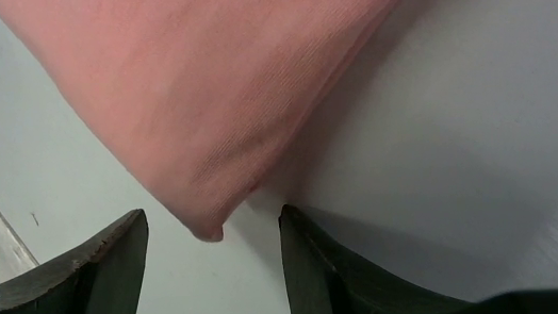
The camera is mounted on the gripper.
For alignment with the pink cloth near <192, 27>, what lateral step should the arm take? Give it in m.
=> 0.004m to the left
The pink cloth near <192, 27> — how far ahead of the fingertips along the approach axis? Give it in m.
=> ~0.015m
